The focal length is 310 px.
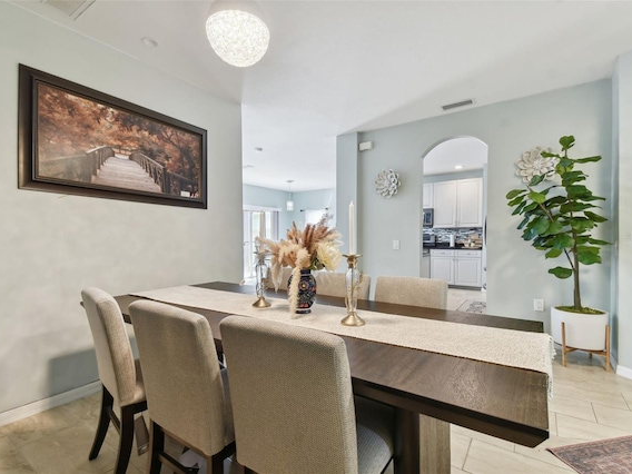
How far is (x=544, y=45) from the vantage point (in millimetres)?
2351

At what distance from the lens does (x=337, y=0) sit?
1.88 meters

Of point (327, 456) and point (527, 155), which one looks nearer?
point (327, 456)

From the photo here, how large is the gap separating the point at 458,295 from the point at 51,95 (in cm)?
614

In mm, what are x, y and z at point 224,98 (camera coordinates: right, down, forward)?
(-955, -1435, 3227)

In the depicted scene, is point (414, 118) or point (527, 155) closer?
point (527, 155)

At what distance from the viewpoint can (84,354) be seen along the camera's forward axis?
2.22 metres

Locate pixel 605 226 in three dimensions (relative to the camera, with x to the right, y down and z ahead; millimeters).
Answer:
(2533, -93, 2804)

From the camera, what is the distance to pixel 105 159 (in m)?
2.30

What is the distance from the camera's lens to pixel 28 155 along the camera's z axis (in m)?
1.94

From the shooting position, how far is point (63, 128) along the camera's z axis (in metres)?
2.09

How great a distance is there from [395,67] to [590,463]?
282 cm

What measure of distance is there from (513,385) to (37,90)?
2908 mm

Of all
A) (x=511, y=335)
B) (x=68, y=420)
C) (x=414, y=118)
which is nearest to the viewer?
(x=511, y=335)

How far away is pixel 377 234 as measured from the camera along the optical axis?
4.10 meters

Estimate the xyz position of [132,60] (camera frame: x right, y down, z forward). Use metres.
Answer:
(-1.49, -1.43, 2.51)

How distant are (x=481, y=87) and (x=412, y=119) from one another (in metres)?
0.87

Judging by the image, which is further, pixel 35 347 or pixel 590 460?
pixel 35 347

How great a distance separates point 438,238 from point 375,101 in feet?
15.5

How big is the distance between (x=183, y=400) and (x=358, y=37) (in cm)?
240

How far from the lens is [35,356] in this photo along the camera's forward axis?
1991mm

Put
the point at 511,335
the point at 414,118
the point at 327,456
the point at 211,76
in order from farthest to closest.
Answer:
the point at 414,118
the point at 211,76
the point at 511,335
the point at 327,456

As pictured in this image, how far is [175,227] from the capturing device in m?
2.80
